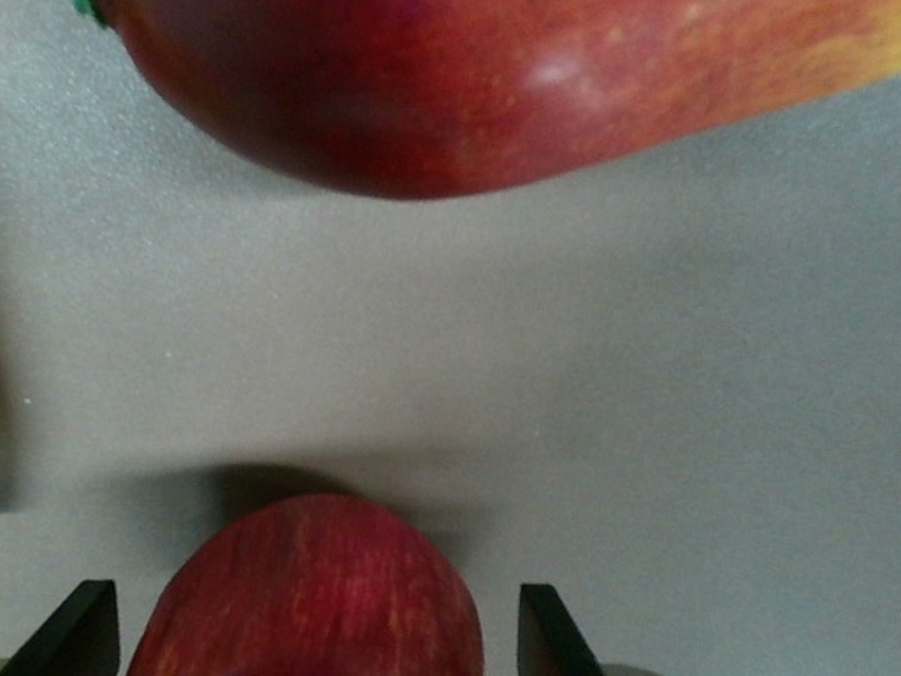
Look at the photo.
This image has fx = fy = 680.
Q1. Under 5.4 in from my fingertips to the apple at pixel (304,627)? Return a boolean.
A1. True

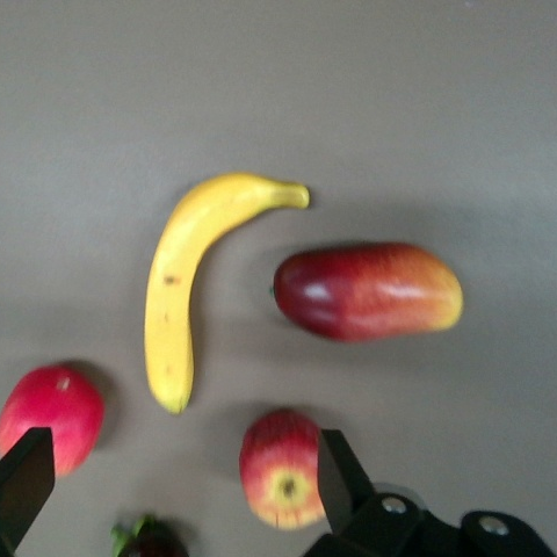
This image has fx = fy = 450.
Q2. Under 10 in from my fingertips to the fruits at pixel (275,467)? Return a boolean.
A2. True

